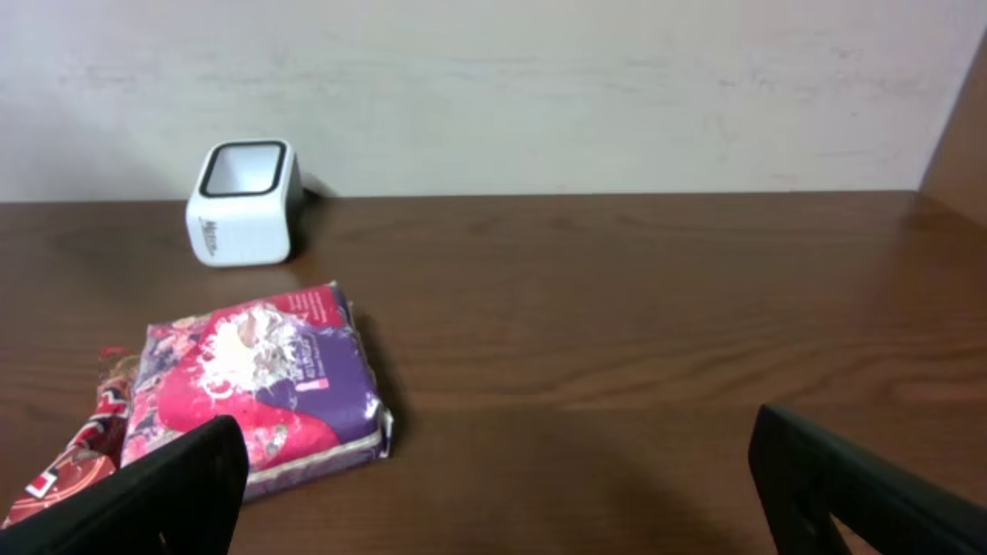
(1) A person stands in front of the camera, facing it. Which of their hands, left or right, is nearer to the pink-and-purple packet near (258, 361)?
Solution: right
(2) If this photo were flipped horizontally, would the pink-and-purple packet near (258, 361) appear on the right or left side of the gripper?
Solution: right
